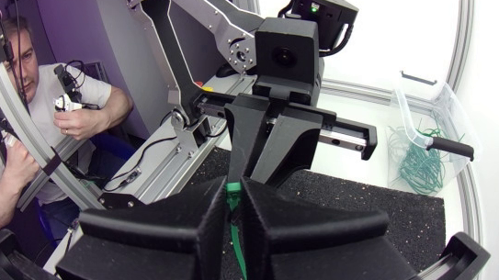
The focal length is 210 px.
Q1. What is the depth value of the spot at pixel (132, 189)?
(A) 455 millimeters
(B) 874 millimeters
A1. (A) 455 millimeters

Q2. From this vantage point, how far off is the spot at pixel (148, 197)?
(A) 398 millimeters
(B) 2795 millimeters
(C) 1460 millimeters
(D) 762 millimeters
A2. (A) 398 millimeters

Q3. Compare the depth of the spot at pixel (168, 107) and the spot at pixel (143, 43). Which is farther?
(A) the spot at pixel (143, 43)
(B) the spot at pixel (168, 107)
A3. (B) the spot at pixel (168, 107)

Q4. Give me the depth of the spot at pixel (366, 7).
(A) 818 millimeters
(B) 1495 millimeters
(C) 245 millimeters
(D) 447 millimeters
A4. (D) 447 millimeters

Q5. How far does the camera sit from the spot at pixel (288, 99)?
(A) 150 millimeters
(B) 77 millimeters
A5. (A) 150 millimeters

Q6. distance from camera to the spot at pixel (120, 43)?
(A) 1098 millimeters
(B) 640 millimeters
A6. (A) 1098 millimeters

